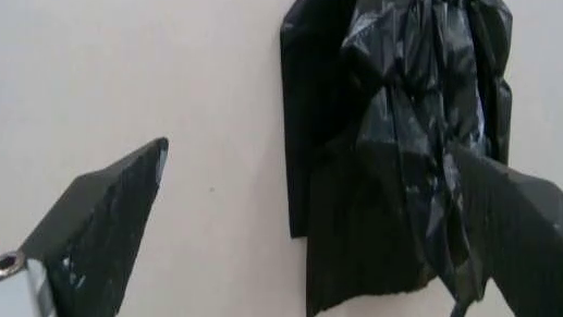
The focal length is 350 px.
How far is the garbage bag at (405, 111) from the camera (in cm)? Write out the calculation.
Actual span ≈ 26.5 cm
Edges: (284, 111), (510, 111)
Apparent span = 510 - 284 = 226 px
Distance = focal length · actual span / apparent span = 350 · 26.5 / 226 = 41.0 cm
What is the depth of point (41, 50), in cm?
39.2
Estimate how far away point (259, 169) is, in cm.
50.1
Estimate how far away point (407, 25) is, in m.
0.38
